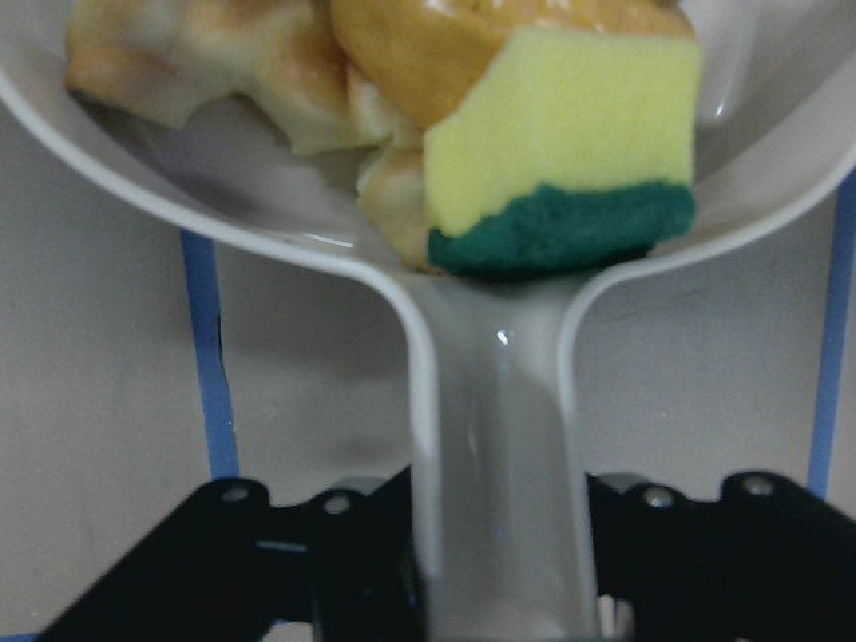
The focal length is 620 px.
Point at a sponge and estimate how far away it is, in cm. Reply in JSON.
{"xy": [559, 163], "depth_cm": 11.8}
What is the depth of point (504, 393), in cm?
12.7
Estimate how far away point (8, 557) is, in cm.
20.5
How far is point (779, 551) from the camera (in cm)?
9.6
